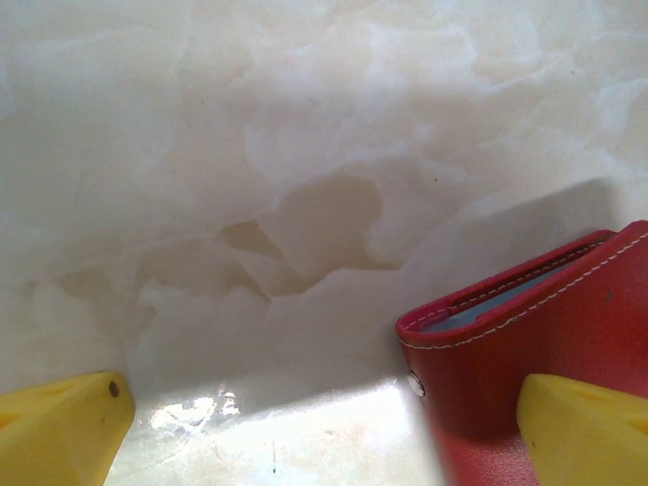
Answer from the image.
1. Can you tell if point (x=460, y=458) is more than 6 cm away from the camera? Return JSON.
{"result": true}
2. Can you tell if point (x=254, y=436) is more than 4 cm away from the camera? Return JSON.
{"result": true}
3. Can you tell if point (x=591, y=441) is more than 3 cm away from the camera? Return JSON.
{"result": true}
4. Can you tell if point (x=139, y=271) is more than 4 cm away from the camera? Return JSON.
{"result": true}
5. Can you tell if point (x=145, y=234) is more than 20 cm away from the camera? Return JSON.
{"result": false}
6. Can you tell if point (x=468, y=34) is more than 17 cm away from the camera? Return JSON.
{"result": false}
